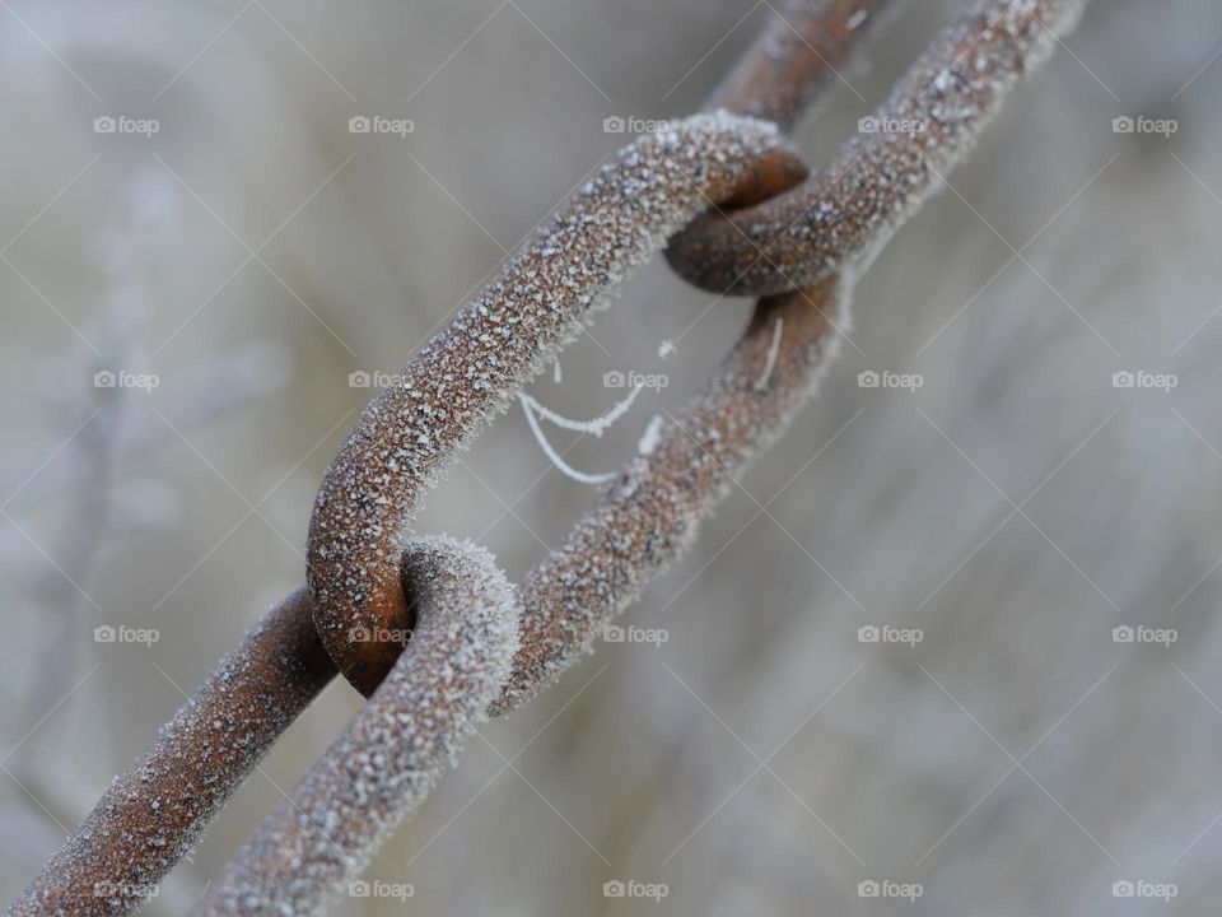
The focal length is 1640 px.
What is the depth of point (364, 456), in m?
0.10
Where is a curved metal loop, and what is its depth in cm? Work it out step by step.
Location: (505, 362)
Edge pixels: (312, 596), (719, 112)
Apparent size = √((719 - 312)² + (596 - 112)²) = 632 px
True size ≈ 4.0 cm
Distance from the camera = focal length · true size / apparent size = 1640 · 4.0 / 632 = 10.4 cm
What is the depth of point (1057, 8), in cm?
11.8
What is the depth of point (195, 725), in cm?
10.5
